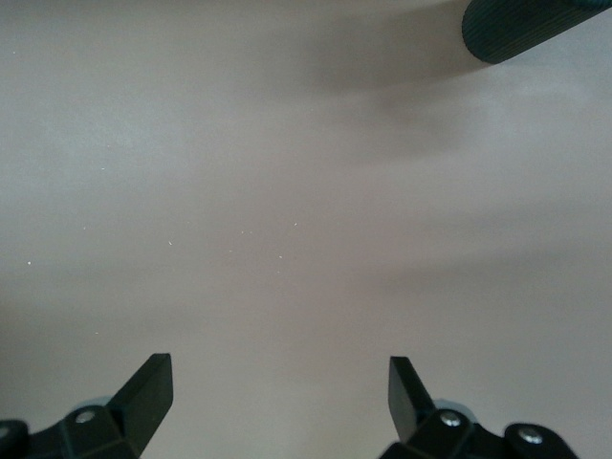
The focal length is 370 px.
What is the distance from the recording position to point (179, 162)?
0.534 metres

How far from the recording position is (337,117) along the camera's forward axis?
52.2 centimetres

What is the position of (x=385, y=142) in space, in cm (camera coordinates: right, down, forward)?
(11.1, -12.7, 52.9)

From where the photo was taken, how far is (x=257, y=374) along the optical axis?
0.601 metres

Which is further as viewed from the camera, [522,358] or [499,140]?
[522,358]

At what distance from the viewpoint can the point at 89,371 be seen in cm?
59.9

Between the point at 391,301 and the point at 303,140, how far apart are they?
28.0 cm

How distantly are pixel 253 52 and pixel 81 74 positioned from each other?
24.2cm

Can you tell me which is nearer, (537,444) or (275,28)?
(537,444)

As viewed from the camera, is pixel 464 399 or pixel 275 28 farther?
pixel 464 399

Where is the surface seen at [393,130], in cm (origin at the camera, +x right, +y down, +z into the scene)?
(12.1, -14.3, 52.6)

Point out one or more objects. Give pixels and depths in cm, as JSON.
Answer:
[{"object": "black ribbed cylinder", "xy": [535, 29], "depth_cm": 38.7}]

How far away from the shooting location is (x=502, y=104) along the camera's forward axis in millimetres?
520

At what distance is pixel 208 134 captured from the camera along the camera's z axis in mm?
526

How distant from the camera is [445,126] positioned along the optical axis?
526 mm

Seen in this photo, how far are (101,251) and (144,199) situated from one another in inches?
4.22

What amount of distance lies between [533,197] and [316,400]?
0.464m

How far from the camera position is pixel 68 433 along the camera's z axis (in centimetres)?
10.1
